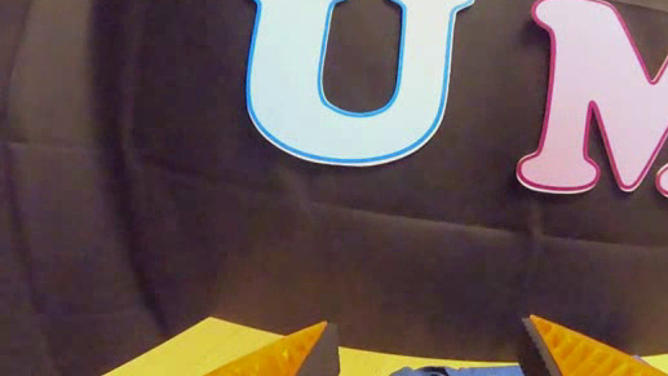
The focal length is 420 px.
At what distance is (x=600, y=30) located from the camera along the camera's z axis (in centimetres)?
43.3

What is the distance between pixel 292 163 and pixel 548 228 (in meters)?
0.37

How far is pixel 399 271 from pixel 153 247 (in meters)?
0.44

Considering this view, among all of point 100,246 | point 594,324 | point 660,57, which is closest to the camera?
point 660,57

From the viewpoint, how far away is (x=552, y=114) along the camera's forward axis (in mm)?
473

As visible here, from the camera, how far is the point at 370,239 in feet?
1.88

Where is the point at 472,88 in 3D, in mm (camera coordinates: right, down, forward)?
(178, -147, 501)

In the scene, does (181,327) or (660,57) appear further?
(181,327)

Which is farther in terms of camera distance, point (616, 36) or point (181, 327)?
point (181, 327)

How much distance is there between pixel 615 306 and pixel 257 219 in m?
0.56

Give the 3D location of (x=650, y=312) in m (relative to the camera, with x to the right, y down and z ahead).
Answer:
(0.469, 0.238, 0.473)

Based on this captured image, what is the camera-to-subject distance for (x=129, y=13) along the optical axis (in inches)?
24.85

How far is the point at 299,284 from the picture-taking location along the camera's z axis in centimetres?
62.1

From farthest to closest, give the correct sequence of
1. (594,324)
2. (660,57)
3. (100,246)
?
(100,246) > (594,324) > (660,57)

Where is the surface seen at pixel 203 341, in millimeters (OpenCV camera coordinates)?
(-211, 268, 579)

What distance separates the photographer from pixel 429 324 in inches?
22.62

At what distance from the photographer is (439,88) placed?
20.09 inches

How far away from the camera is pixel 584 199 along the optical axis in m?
0.48

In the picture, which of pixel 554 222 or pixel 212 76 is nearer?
pixel 554 222

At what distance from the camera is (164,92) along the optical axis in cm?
63.4

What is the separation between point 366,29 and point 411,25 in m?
0.06

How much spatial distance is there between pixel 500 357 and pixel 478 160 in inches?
13.85

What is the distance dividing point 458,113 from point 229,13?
1.287ft
